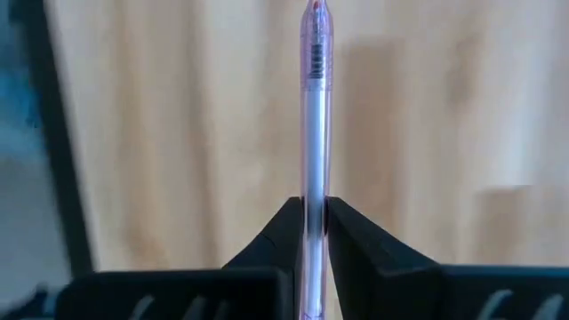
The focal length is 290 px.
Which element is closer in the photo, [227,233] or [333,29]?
[333,29]

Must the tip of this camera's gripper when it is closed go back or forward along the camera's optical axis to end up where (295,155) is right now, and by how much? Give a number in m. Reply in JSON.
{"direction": "forward", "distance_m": 0.087}

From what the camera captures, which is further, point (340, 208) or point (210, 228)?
point (210, 228)

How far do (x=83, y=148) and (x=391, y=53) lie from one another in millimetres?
217

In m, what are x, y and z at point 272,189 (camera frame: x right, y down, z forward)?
(-0.012, 0.021, 0.201)

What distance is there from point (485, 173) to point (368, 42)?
0.12 meters

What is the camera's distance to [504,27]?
17.9cm

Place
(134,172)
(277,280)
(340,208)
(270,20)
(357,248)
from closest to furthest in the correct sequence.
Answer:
1. (277,280)
2. (357,248)
3. (340,208)
4. (270,20)
5. (134,172)

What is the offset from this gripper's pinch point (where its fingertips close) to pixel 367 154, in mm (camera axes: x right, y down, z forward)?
(42, -23, 87)

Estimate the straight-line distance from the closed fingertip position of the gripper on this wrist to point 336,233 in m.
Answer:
0.02

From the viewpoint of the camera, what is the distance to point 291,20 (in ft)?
0.59

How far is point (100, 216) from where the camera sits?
20.8 cm

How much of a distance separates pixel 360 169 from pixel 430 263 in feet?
0.45

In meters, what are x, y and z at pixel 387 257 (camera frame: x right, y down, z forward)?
(0.021, 0.021, 0.063)

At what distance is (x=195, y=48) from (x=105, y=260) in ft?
0.56

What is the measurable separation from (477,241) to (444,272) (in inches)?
8.31

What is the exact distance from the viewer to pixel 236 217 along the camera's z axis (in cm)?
20.5

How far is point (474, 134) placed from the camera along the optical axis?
193 mm

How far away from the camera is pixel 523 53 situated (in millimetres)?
182

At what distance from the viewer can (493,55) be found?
18.3cm

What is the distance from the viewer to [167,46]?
183 millimetres

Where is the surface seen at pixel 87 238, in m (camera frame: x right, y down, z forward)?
(-0.151, 0.058, 0.212)

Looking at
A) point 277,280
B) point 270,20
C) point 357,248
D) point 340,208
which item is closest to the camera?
point 277,280

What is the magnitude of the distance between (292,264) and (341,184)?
0.473ft

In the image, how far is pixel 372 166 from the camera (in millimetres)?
198

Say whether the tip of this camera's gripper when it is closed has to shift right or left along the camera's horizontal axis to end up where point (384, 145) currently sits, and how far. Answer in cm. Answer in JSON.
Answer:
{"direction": "right", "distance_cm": 5.3}
